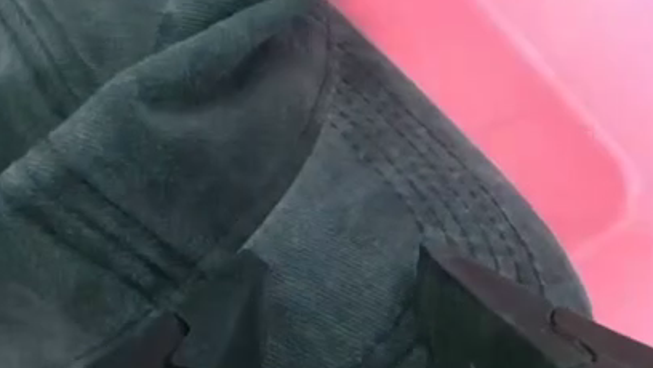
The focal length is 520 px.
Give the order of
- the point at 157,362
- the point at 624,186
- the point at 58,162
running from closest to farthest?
1. the point at 157,362
2. the point at 58,162
3. the point at 624,186

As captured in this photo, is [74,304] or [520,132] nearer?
[74,304]

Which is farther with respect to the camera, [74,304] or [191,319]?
[74,304]

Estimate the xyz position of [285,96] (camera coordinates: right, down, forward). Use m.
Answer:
(-0.010, -0.021, 0.127)

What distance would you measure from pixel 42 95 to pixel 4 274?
0.170ft

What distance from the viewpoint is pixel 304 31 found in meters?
0.133

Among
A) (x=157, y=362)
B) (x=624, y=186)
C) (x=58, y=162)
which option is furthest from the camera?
(x=624, y=186)

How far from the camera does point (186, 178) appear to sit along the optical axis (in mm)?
117

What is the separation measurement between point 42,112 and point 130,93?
0.037 meters

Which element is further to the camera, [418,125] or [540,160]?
[540,160]

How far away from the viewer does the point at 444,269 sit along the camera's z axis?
9.2 cm

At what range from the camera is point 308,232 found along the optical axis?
0.366 ft

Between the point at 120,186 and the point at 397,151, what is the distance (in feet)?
0.207

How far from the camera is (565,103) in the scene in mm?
171

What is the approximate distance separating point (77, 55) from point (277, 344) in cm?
9.9

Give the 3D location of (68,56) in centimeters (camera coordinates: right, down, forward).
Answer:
(-7.3, -3.6, 14.0)

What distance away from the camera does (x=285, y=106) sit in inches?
4.96

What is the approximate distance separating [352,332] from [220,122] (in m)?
0.056

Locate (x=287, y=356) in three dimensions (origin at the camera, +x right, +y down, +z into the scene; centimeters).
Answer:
(-0.8, 3.4, 10.4)

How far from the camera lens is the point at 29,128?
13.6 centimetres

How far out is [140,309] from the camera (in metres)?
0.114

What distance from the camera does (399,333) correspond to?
106 millimetres

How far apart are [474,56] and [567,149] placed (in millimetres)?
42
